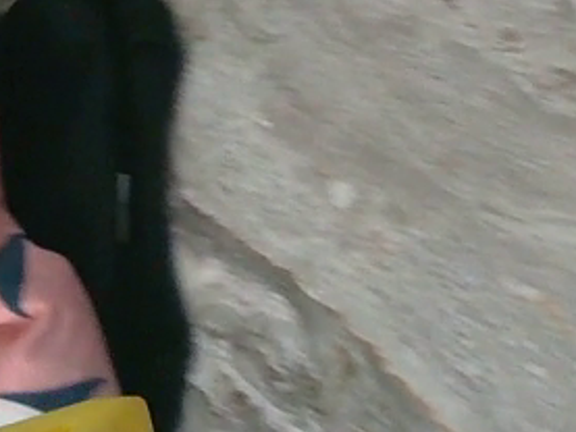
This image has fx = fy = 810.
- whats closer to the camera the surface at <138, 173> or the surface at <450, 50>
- The surface at <450, 50>, by the look of it.
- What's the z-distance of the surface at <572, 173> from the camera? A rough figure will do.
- Estimated at 24 cm.
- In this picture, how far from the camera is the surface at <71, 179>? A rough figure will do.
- Close to 36 cm.
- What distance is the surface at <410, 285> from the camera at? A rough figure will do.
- It's 27 cm away.
